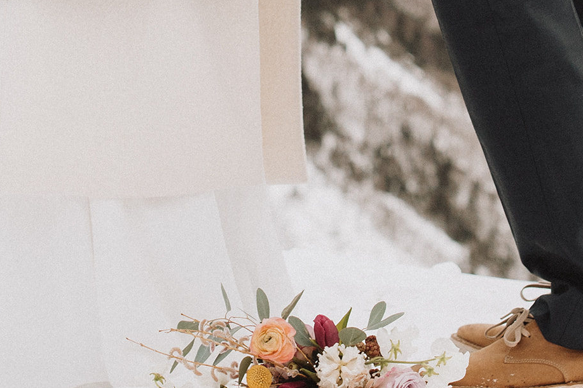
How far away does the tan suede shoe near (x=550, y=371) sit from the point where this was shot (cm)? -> 166.7
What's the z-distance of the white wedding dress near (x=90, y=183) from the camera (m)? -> 1.722
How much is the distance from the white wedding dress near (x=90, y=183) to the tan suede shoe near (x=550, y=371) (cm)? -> 70.6
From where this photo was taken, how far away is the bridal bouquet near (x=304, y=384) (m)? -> 1.535
